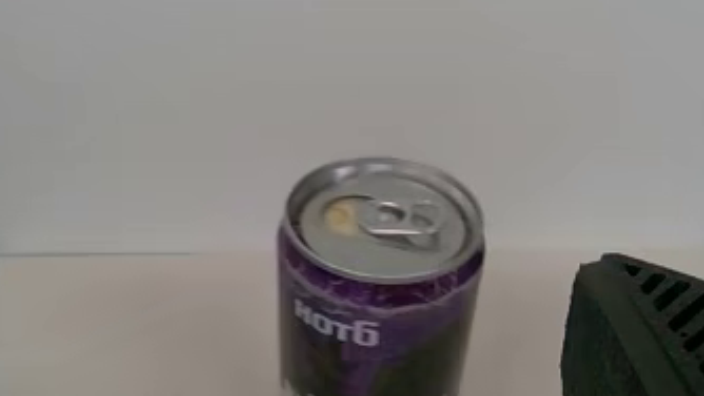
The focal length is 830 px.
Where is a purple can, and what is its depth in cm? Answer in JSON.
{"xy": [376, 394], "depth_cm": 22.3}
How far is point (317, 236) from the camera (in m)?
0.21
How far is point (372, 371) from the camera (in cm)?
21.7
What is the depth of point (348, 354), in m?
0.21
